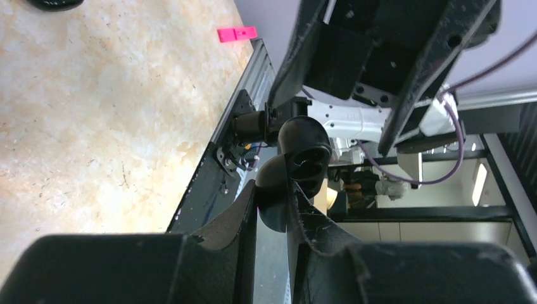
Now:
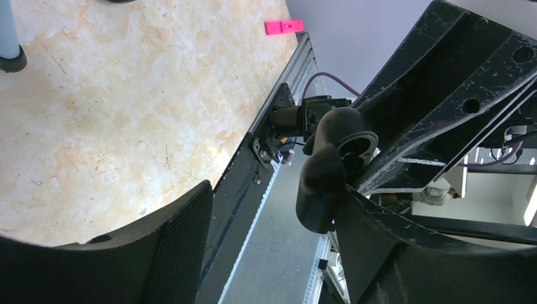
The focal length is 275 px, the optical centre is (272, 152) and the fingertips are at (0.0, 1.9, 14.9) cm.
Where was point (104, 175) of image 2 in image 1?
[51, 202]
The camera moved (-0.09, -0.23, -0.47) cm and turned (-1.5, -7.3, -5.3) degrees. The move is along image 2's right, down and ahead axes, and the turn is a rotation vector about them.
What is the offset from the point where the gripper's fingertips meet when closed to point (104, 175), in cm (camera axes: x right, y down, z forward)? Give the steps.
In image 1: (51, 202)
Lens distortion: small
With the camera's turn undone = (51, 202) rotated by (1.5, 7.3, 5.3) degrees = (101, 173)
Parallax in x = 101 - 104 = -3 px, too small to triangulate
Depth by eye ~ 27.0 cm
Right of the camera ~ -16.7 cm
Down from the camera ~ 2.4 cm
From the fingertips = (right, down, depth) - fingertips = (-16.7, 2.4, 27.0) - (0.0, 1.9, 14.9) = (-16.7, 0.5, 12.1) cm
Would closing now pinch that exact spot? no
